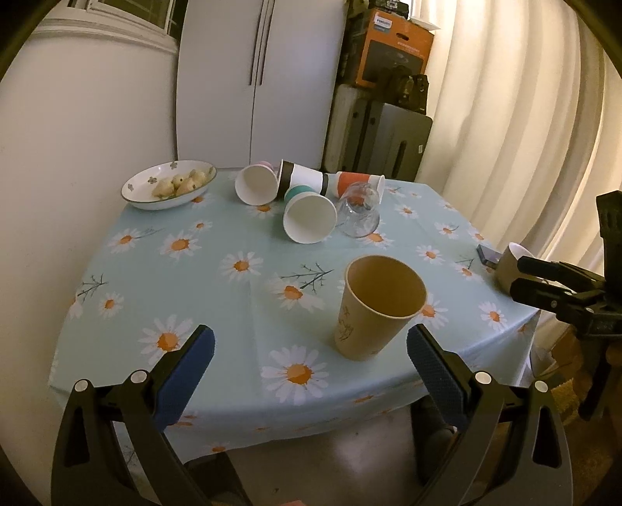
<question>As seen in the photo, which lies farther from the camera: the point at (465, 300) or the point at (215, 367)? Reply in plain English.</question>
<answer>Of the point at (465, 300) and the point at (215, 367), the one sitting further away is the point at (465, 300).</answer>
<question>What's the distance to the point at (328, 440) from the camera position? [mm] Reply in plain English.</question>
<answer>The estimated depth of the point at (328, 440) from the camera is 461 millimetres.</answer>
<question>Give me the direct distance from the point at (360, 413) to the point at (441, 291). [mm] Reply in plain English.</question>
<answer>A string stretched from the point at (360, 413) to the point at (441, 291) would measure 200 millimetres.</answer>
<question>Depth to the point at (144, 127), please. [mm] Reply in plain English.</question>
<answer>From the viewpoint of this photo, the point at (144, 127) is 794 millimetres away.</answer>
